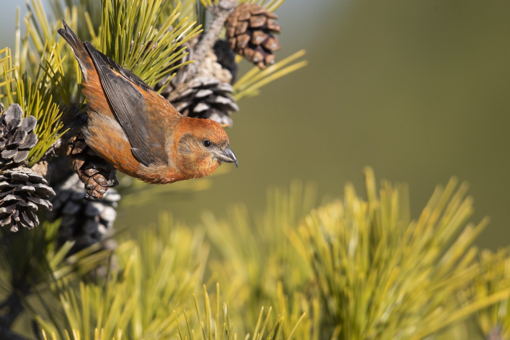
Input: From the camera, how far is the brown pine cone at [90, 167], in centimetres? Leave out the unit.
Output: 36.8
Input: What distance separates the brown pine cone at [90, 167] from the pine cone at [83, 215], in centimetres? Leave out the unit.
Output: 5.0
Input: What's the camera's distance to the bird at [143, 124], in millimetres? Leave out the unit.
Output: 462
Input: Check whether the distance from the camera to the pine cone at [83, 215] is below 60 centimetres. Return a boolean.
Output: true
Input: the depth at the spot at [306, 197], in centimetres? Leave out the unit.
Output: 52.9
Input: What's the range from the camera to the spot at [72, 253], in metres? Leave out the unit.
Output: 0.446
